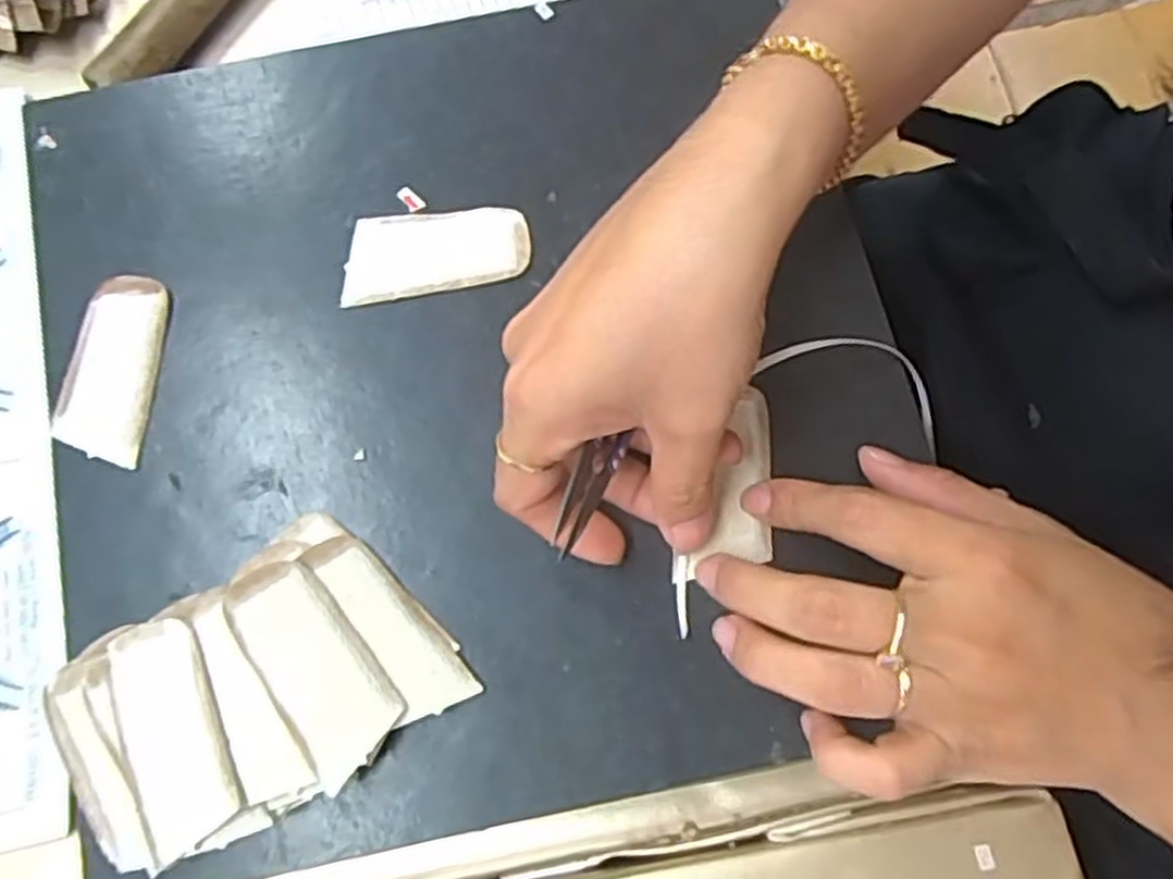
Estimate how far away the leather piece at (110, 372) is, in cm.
30.4
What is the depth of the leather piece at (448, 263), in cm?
31.4
